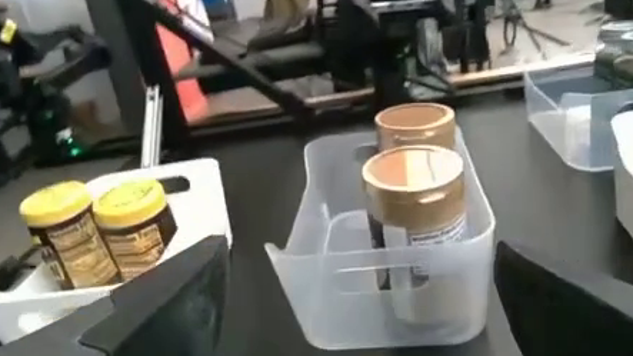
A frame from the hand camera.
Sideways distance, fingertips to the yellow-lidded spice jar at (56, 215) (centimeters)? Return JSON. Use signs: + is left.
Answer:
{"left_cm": 18.8}
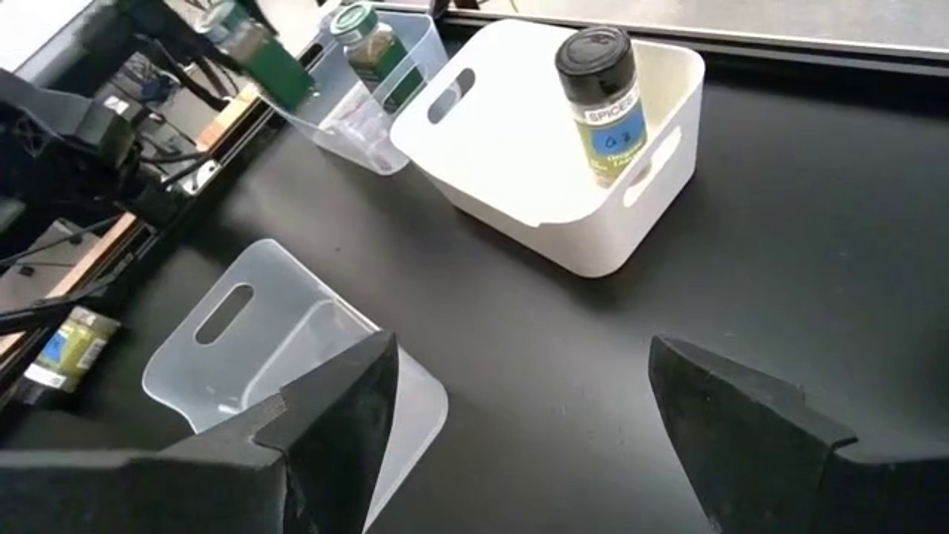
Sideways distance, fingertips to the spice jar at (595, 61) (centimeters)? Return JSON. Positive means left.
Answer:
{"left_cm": -5.5}
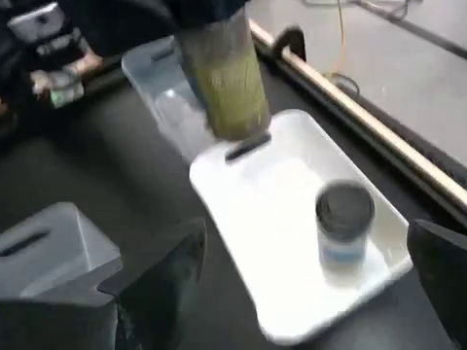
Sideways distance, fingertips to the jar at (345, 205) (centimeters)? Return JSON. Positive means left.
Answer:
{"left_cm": -3.9}
